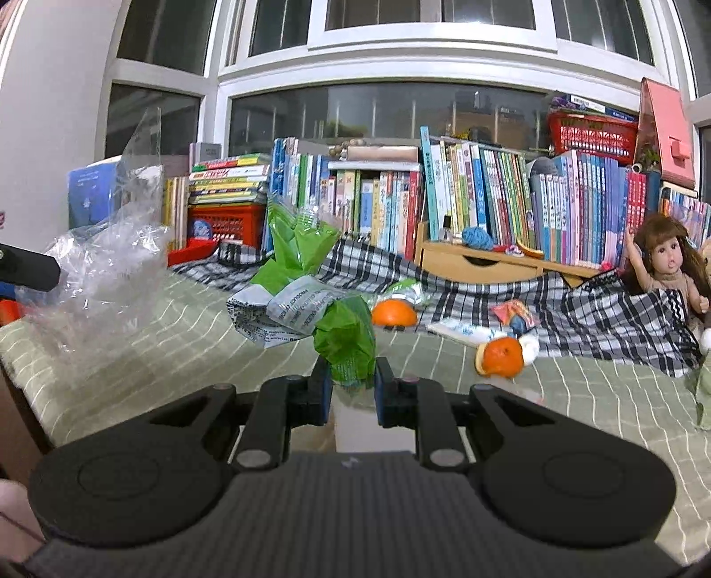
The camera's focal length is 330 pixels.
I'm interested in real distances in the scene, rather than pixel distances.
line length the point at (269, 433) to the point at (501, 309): 46 centimetres
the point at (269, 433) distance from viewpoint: 6 centimetres
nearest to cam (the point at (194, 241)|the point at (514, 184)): the point at (514, 184)
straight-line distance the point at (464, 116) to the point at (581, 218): 45 centimetres
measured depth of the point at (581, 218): 54 centimetres
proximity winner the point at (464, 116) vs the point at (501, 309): the point at (501, 309)
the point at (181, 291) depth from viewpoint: 50 centimetres
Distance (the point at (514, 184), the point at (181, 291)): 66 centimetres
